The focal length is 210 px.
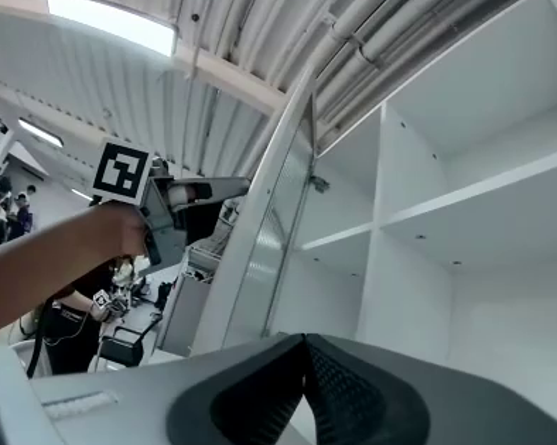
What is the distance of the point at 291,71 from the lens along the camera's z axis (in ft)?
4.570

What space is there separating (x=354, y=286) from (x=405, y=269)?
11.44 inches

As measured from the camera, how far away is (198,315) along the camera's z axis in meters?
2.322

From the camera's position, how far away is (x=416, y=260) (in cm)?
30.0

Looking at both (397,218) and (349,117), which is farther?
(349,117)

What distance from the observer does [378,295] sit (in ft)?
0.825

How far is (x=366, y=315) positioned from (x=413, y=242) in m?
0.142

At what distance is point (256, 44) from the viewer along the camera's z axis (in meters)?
1.265

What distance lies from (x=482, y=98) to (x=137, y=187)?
2.029 feet

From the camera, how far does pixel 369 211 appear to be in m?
0.695

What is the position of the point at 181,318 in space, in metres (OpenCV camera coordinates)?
(-1.116, 1.065, 2.234)

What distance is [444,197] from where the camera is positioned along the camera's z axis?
20.3 centimetres

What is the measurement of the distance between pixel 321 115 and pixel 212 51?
1.020 m

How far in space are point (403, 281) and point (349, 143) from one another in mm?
423

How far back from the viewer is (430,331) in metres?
0.277

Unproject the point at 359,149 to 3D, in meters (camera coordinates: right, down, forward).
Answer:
(0.227, -0.213, 0.566)

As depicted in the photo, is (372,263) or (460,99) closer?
(372,263)

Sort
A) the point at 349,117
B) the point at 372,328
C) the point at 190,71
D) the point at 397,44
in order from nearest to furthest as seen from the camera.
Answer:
the point at 372,328 → the point at 397,44 → the point at 349,117 → the point at 190,71

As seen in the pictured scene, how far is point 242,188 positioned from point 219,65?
159.1cm

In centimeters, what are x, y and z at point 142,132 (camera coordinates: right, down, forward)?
(-188.8, -123.4, 264.7)

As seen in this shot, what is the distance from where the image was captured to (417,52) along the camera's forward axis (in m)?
0.701

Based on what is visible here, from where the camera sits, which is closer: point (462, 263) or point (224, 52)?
point (462, 263)

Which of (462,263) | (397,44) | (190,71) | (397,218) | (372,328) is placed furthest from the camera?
(190,71)
